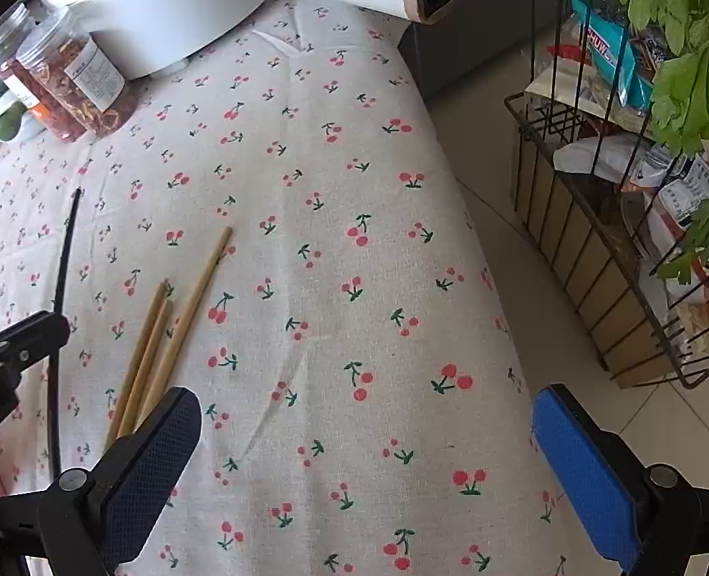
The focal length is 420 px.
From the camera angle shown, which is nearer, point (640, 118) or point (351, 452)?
point (351, 452)

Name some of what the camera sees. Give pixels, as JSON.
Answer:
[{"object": "wire rack", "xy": [605, 284]}]

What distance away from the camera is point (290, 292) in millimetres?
211

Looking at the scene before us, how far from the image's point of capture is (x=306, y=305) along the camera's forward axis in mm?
206

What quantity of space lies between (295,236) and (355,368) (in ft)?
0.26

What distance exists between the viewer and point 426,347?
0.595ft

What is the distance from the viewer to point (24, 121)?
30.4 centimetres

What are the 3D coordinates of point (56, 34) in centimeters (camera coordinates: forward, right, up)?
(21.2, -22.8, 18.7)

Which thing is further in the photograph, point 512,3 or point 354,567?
point 512,3

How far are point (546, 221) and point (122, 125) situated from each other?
0.42m

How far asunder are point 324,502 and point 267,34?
13.77 inches

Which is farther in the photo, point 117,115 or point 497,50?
point 497,50

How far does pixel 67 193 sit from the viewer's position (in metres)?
0.29

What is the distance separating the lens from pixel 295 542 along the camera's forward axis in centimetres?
16.1

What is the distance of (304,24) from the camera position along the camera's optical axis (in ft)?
1.00

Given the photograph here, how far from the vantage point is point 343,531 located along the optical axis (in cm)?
15.8

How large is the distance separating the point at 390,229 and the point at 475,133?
1.516 feet

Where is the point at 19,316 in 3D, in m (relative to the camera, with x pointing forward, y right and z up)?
(0.259, -0.271, -0.026)
